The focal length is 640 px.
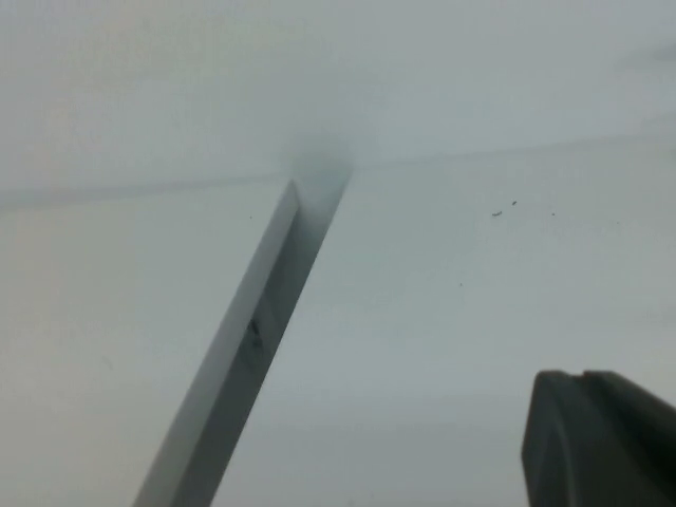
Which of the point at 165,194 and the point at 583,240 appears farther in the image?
the point at 165,194

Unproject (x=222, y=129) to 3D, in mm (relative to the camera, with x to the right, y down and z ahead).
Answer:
(-105, -125, 600)

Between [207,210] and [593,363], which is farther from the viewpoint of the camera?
[207,210]

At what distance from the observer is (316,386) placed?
389mm

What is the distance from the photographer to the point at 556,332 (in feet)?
1.244

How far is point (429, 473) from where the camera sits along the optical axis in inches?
12.61

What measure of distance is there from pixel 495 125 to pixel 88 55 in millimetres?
367

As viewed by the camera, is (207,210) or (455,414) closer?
(455,414)

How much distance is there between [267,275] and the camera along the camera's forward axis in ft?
1.750

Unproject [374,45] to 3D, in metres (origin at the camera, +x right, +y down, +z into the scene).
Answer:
(0.033, -0.179, 0.529)

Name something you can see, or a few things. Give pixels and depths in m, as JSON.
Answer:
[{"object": "pale strip", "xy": [238, 349], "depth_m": 0.468}]

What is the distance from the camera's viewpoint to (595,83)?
51.8 centimetres

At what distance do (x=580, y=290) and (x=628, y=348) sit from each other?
0.056 meters

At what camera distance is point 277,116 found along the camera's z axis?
583 mm

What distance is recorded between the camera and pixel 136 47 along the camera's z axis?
1.849 feet

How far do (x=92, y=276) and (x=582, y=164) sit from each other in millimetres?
422

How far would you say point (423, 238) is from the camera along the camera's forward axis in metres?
0.491

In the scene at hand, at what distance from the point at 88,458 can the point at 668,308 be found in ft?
1.143
